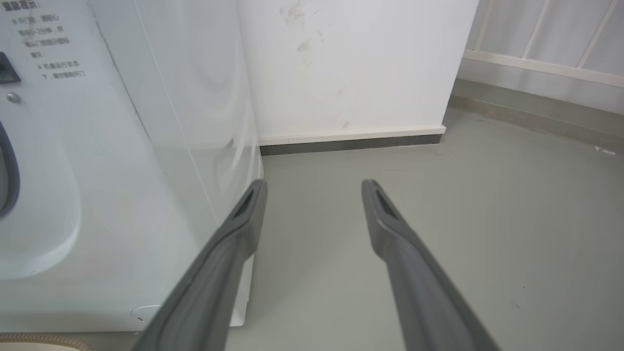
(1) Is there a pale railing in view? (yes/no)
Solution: yes
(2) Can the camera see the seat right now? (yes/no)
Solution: no
